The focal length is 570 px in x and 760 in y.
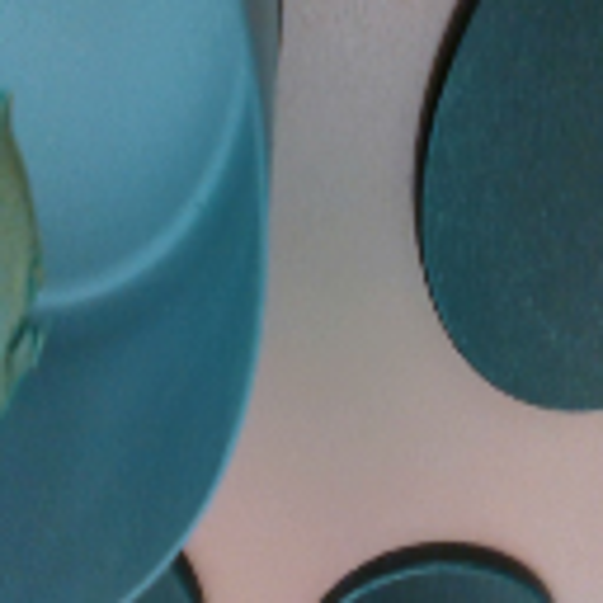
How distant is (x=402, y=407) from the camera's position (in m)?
0.12

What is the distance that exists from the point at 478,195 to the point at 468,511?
5.3 cm

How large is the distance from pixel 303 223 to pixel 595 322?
56mm

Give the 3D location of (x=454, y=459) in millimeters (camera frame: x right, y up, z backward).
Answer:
(32, -24, -119)

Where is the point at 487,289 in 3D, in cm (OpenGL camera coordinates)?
(3.4, 0.2, -10.5)

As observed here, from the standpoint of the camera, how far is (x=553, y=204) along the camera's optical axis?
10.0 cm

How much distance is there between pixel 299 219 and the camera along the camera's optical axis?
0.10 meters

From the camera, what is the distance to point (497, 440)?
118 millimetres

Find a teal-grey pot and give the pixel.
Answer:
(120, 308)

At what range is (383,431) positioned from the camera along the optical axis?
0.12 m

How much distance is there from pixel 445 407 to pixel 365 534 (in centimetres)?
2.8

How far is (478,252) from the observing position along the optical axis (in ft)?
0.34

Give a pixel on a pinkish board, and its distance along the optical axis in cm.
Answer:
(341, 355), 11.1 cm

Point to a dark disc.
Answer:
[529,214]

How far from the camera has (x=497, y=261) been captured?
103 mm

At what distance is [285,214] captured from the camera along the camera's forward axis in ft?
0.34
